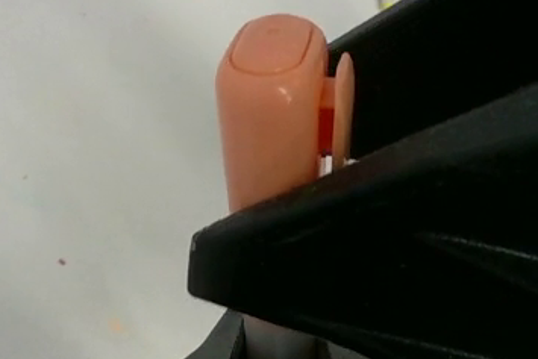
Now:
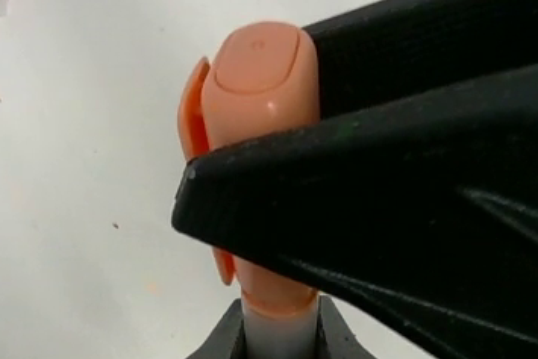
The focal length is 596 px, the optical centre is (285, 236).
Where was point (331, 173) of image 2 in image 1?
moved
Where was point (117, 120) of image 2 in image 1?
[45, 135]
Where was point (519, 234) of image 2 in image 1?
moved
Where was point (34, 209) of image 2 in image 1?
out of view
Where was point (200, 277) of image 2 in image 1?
[168, 304]
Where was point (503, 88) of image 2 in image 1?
moved
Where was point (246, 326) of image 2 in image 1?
on the gripper
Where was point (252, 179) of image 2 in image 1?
moved
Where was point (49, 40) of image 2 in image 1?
out of view
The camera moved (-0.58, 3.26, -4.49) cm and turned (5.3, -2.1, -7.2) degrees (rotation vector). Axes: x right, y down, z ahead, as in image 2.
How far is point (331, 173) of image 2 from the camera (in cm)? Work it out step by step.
Match in image 1: it moved, so can't triangulate
Depth ≈ 6.9 cm
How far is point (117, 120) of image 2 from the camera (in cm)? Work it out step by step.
Match in image 1: (45, 135)
Lens distortion: small
Without the rotation = (45, 135) rotated by (-5.3, 2.1, 7.2) degrees = (84, 165)
Parallax in y = 165 - 120 = 45 px
Pixels from centre = 165 - 236 = -71 px
Depth = (focal length * move down - pixels from centre * move ahead) / parallax = (596 * 3.26 - (-71) * (-4.49)) / 45 = (1942.96 - 318.79) / 45 = 1624.17 / 45 = 36.1 cm
